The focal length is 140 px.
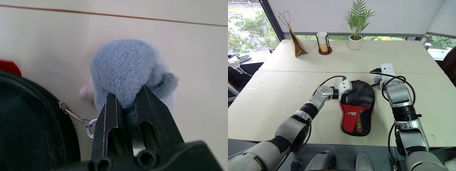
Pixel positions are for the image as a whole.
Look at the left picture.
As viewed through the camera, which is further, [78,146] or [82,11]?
[82,11]

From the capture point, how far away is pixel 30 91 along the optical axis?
117 mm

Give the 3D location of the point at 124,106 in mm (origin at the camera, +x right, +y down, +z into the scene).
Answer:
(7, 12, 77)

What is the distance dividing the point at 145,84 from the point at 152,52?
0.020 meters

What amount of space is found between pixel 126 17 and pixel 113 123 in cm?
15.0

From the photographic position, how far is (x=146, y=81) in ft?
0.267

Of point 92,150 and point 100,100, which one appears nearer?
point 92,150

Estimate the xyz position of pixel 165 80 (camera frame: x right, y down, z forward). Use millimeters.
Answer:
(33, -3, 88)

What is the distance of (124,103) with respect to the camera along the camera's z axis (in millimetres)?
77

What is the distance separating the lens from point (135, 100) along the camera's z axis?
72 mm

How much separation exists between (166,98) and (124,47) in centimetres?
4.3

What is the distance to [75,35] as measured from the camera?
15.2 cm

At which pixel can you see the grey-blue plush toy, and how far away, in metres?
(130, 69), 0.078 metres

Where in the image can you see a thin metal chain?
(76, 117)

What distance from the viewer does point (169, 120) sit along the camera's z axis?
0.063 metres

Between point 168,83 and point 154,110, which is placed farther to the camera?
point 168,83

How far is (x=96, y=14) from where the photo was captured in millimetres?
165

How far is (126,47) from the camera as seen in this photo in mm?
84

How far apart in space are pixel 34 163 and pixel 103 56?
10.1 centimetres
